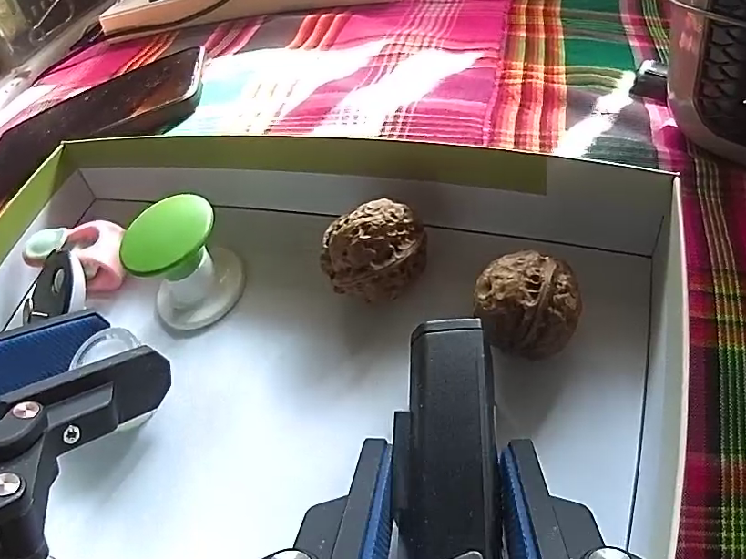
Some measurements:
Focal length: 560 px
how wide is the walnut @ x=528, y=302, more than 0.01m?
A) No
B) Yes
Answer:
B)
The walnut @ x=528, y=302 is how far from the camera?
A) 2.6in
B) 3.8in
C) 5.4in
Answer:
C)
